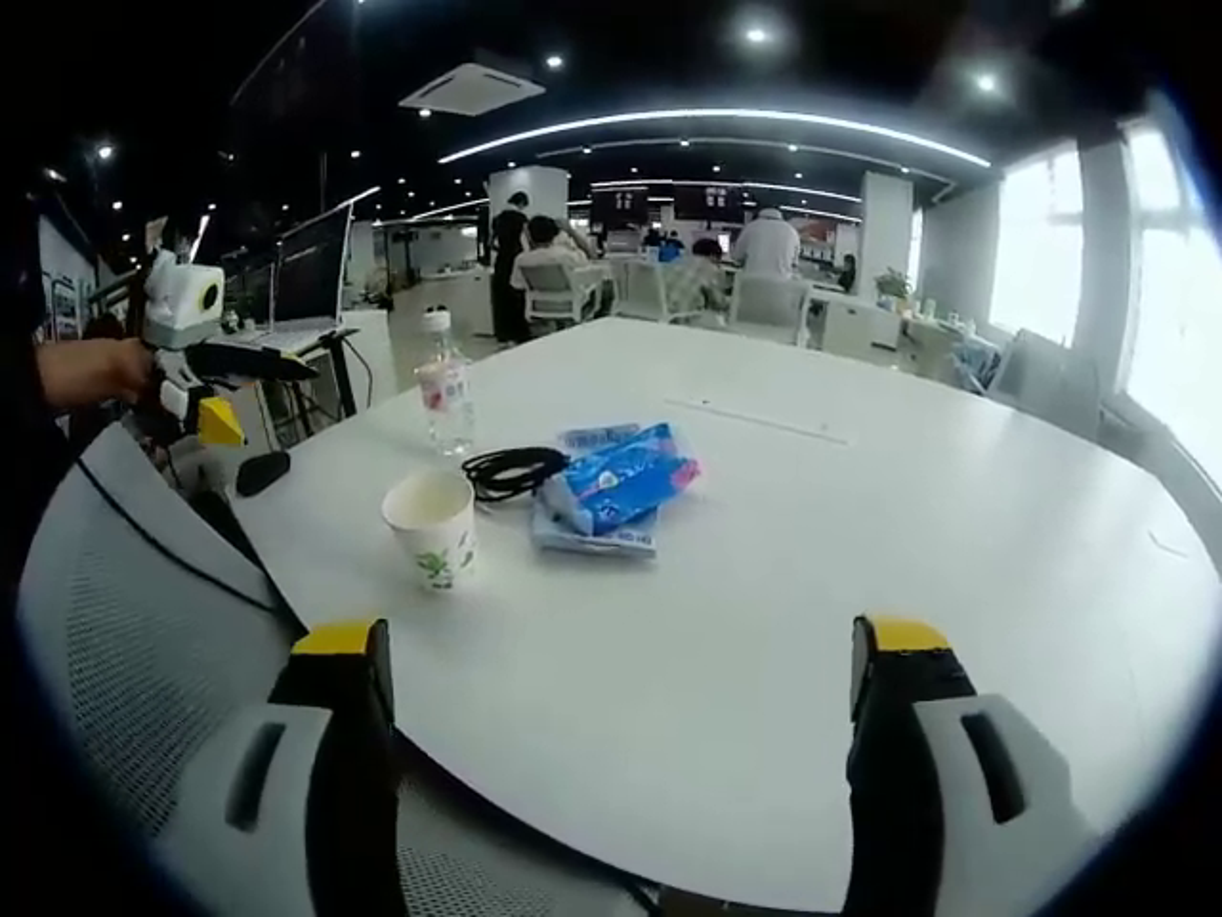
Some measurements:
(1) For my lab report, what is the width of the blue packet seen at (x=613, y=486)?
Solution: That'd be about 7.1 cm.
